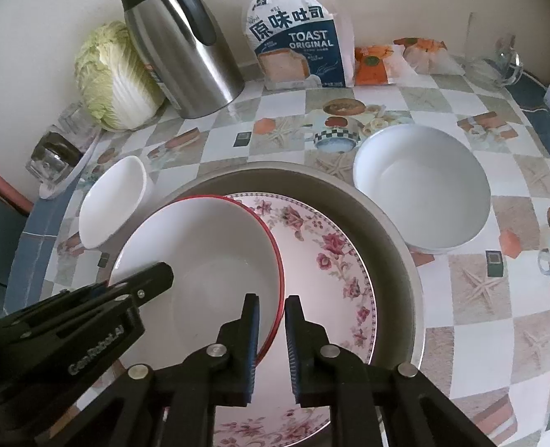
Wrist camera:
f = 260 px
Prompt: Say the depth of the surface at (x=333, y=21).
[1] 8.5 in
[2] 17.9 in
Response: 1

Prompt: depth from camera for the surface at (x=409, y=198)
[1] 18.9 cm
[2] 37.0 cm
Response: 1

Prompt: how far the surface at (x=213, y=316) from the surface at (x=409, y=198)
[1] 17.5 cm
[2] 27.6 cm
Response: 1

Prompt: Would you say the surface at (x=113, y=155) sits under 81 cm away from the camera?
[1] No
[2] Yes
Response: 2

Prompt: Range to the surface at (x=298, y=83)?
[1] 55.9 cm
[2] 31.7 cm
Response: 2

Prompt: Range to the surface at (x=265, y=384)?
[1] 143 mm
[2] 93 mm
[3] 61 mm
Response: 1

